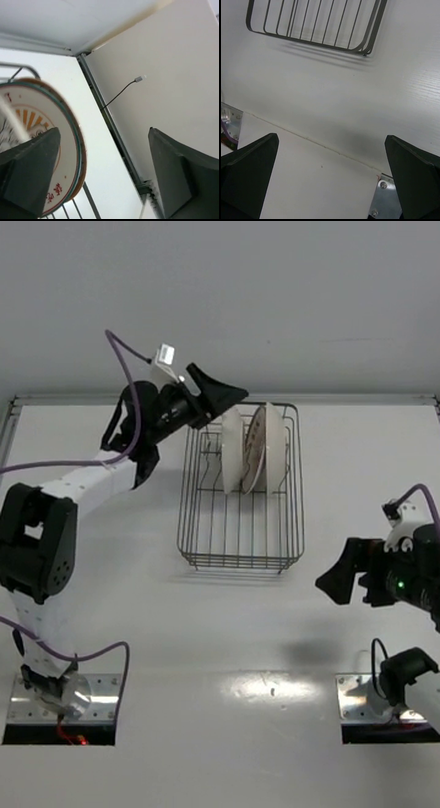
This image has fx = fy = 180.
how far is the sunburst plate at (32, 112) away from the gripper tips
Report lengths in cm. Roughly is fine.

14

